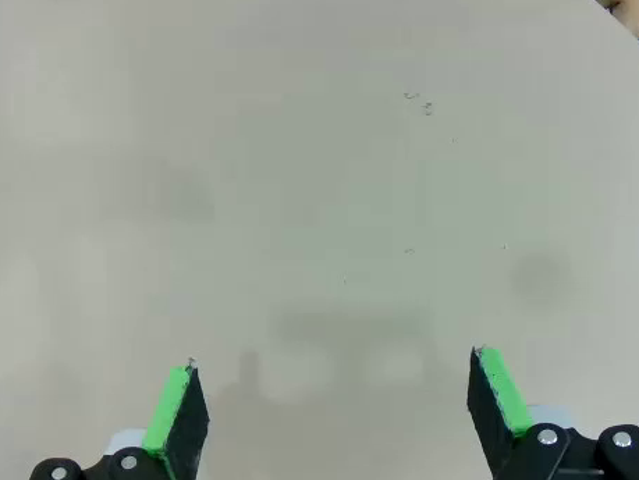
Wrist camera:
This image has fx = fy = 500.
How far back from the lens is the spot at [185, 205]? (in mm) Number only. 260
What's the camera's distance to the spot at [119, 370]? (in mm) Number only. 244
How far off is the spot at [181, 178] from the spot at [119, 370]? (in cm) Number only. 10.8
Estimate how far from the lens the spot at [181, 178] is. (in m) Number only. 0.262
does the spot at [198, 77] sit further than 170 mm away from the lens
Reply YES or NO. YES
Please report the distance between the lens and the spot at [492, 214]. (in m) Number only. 0.282
